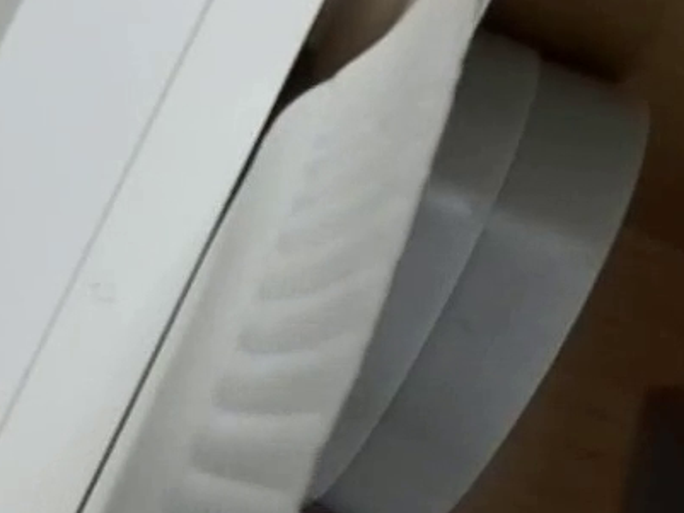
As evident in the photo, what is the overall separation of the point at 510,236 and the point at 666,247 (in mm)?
245

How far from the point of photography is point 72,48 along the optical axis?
225 millimetres

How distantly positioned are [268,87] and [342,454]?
0.178 m

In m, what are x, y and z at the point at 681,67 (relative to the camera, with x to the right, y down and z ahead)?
(0.104, -0.060, 0.435)

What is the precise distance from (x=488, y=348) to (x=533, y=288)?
0.021 meters

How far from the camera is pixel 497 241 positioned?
370mm

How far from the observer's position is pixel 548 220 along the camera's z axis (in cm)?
37.4

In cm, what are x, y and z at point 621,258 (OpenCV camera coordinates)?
(11.9, 0.1, 59.4)

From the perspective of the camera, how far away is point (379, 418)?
37.5 cm

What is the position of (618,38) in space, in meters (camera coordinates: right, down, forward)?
(0.085, -0.070, 0.431)

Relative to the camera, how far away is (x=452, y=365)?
1.208 feet

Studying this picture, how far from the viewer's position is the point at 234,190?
229 millimetres

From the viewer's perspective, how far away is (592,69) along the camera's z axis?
0.459 meters

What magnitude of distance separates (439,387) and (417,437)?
18 millimetres

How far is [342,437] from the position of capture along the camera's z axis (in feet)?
1.248

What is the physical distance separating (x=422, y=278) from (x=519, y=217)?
3.2cm

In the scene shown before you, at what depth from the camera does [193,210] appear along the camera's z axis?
22.5cm

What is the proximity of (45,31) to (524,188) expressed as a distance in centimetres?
18.5
